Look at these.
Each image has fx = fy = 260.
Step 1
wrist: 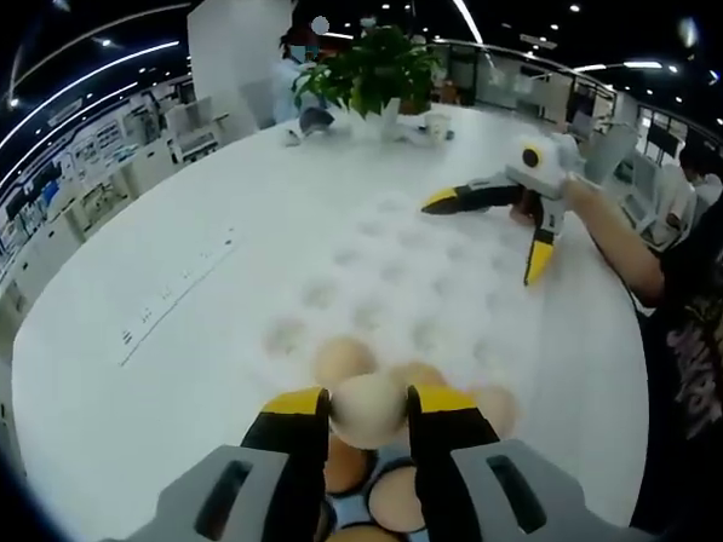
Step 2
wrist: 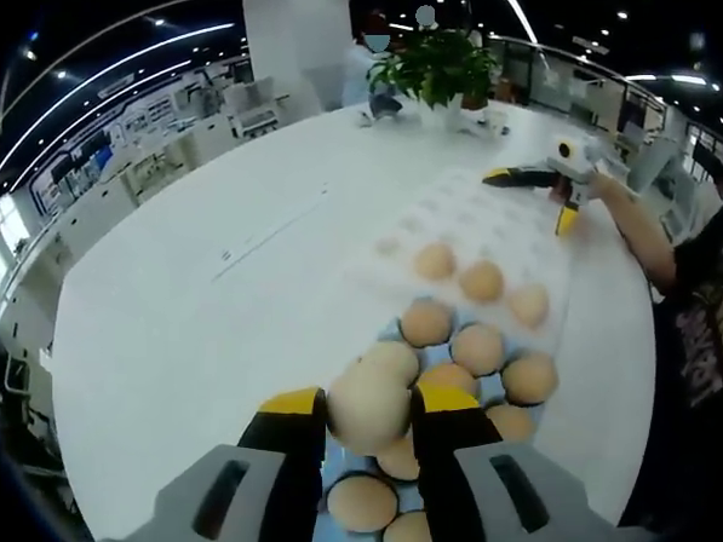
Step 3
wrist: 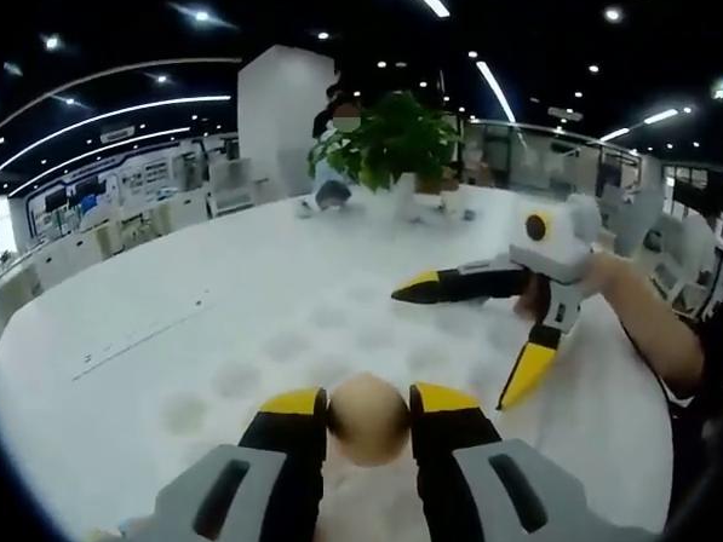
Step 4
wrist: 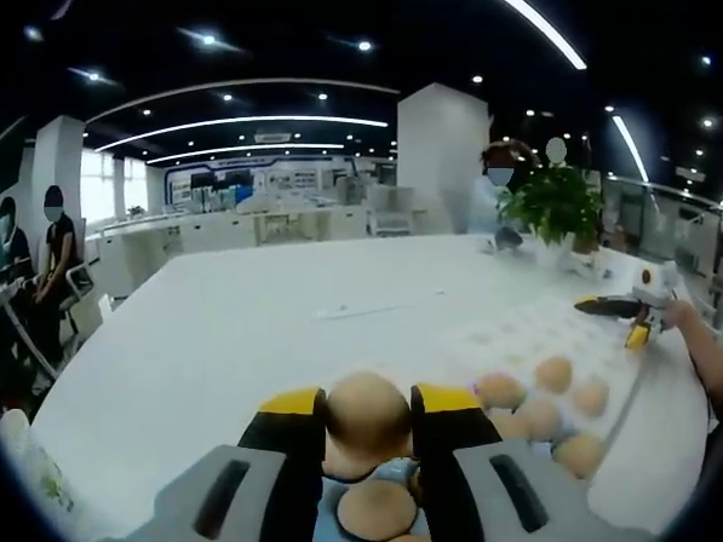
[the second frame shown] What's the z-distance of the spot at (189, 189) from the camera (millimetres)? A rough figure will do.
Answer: It's about 573mm away.
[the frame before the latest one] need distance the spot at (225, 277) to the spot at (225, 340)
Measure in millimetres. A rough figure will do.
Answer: Approximately 172mm.
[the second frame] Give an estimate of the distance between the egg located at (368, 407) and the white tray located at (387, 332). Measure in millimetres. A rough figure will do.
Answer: About 110mm apart.
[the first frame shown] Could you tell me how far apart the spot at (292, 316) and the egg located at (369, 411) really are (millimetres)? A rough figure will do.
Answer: Somewhere around 130mm.
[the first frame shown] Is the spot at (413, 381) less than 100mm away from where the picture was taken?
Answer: No.
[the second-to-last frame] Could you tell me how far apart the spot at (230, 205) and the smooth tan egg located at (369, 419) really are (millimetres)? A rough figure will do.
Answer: approx 2722mm
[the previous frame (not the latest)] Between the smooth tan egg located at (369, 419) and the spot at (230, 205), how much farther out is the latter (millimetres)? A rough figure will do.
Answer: The spot at (230, 205) is farther by 2250mm.
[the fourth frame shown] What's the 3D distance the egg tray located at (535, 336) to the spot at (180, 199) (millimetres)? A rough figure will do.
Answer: I'd say 6696mm.
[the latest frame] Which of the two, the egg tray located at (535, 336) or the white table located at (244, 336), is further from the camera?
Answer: My answer is the white table.
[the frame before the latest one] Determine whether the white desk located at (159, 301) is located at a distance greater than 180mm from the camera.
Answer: Yes.
